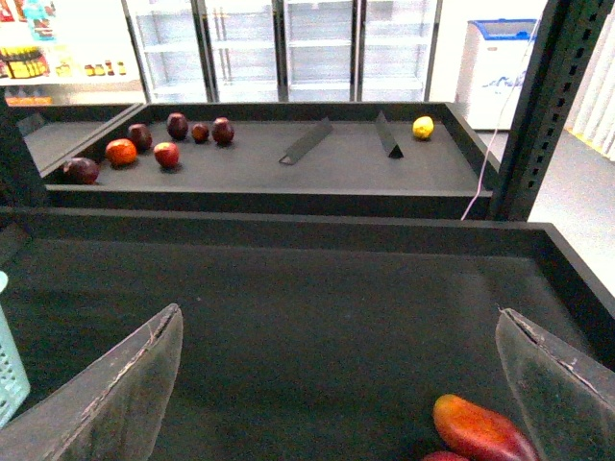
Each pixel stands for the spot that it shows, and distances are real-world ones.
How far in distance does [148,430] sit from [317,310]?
0.586 meters

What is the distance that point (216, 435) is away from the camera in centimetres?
48.2

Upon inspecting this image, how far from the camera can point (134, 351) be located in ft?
0.255

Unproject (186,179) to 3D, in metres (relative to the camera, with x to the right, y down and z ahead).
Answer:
(-0.341, -0.158, 1.078)

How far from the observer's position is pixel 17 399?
19.70 inches

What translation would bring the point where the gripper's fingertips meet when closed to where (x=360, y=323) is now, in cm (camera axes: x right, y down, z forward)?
(8.0, 12.4, 53.6)

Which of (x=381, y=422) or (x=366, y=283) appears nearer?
(x=381, y=422)

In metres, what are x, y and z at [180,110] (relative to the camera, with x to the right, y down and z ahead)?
(-0.501, -0.489, 1.497)

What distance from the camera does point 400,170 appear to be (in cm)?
109.0

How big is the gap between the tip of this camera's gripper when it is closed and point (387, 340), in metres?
0.537

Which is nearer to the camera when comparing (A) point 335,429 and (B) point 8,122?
(A) point 335,429

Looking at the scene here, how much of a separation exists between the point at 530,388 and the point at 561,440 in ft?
0.035

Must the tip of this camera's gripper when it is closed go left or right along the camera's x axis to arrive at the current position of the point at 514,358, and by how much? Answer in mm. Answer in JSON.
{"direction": "right", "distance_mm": 44}

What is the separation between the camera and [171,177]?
1092 millimetres

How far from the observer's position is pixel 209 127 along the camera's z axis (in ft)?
4.654

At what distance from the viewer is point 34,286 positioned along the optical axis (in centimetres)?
72.7

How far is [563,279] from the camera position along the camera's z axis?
663mm

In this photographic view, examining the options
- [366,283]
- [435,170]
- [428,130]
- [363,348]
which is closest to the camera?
[363,348]

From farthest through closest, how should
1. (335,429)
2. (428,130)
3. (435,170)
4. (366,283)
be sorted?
(428,130)
(435,170)
(366,283)
(335,429)

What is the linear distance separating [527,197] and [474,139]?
1.408 feet

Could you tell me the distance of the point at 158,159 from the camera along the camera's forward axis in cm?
113.7

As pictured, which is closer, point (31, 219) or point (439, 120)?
point (31, 219)

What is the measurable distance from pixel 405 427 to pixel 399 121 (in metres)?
1.205

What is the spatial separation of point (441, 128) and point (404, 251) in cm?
77.4

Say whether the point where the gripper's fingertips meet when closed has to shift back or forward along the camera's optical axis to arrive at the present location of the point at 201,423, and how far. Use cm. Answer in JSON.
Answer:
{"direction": "forward", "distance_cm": 39.6}

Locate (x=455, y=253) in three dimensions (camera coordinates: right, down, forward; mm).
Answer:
(299, 36, 776)

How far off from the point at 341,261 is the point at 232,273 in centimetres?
21.9
